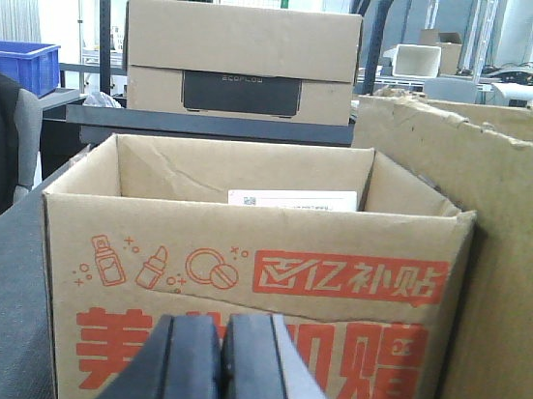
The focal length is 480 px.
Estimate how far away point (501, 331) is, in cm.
20.1
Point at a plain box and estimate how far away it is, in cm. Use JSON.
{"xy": [485, 251], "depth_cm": 21.8}
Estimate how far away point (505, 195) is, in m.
0.203
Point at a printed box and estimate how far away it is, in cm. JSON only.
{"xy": [252, 291], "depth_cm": 22.9}
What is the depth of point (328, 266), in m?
0.222
